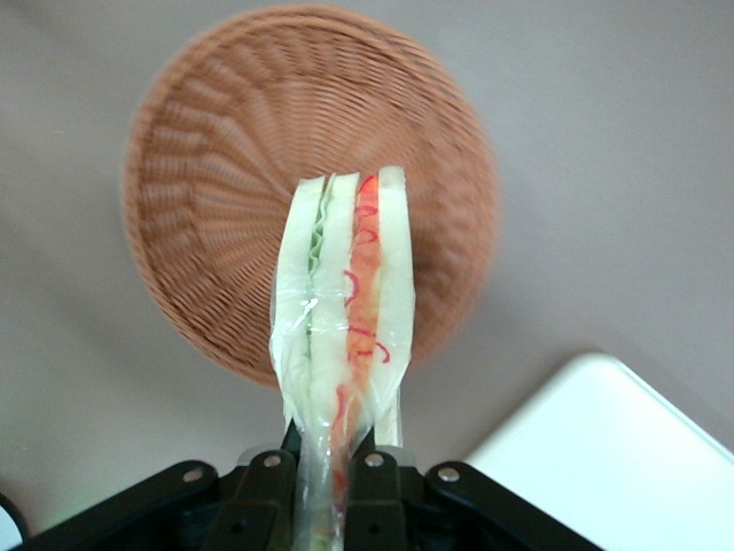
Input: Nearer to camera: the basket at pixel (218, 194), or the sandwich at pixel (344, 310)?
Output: sandwich
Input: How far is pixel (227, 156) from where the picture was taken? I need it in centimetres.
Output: 38.1
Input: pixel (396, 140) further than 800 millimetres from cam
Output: nope
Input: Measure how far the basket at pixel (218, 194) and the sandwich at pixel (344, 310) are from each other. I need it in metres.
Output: 0.289
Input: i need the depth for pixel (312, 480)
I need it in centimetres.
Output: 12.0
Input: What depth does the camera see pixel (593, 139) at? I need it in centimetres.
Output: 35.1
